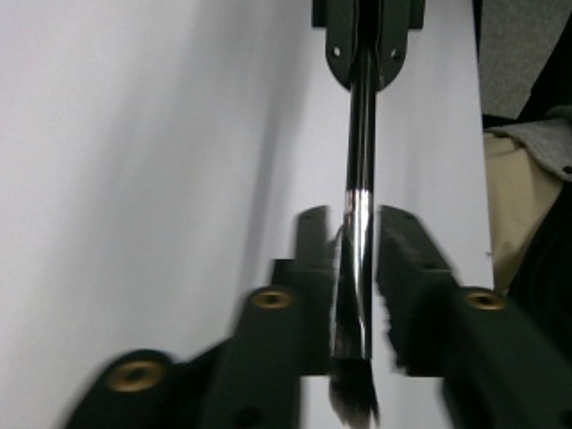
- How far off is the spot at (59,75) from whoever took this picture?
- roughly 22.7 cm
- Quick sanity check: the spot at (177,265) more than 9 cm out from the camera? True or false?
- true
- Distance of the spot at (451,347) from the lens?
- roughly 6.9 cm
- Not the pixel distance, the real one: how far is the spot at (177,265) from the spot at (451,347)?
- roughly 14.8 cm
- What is the depth value of the spot at (315,40)?
- roughly 23.7 cm
- Which of the two, the spot at (179,163) or the spot at (553,142), is further from the camera?
- the spot at (553,142)
- the camera and the spot at (231,202) more than 40 cm apart? True or false?
- false
